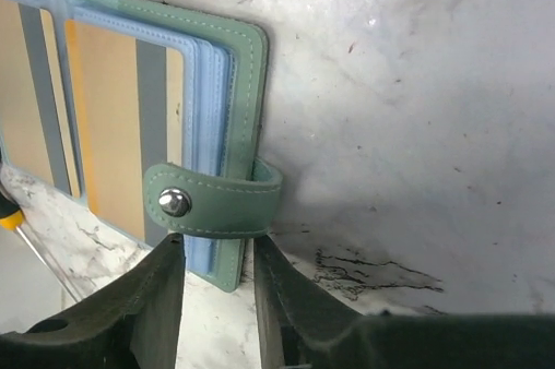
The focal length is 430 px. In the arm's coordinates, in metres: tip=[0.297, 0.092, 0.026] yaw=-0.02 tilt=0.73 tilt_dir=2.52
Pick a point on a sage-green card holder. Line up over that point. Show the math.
Sage-green card holder: pixel (225, 209)
Where the gripper would land: (233, 232)
Error right in the picture ~ 0.012 m
Error up in the picture ~ 0.022 m
Picture right, in the arm's axes = (cos(yaw), sin(yaw)) = (cos(-0.02), sin(-0.02)) = (1.000, -0.020)
Picture up, in the arm's axes = (-sin(yaw), cos(yaw)) = (0.020, 1.000)
Move = error right * picture right + error up * picture up = 0.012 * (1.000, -0.020) + 0.022 * (0.020, 1.000) = (0.012, 0.022) m
New position = tip + move = (0.297, 0.092) + (0.012, 0.022) = (0.309, 0.114) m
Distance to move = sqrt(0.012**2 + 0.022**2) = 0.025 m
Lined up before moving (within 0.02 m)? 0.025 >= 0.02, so no
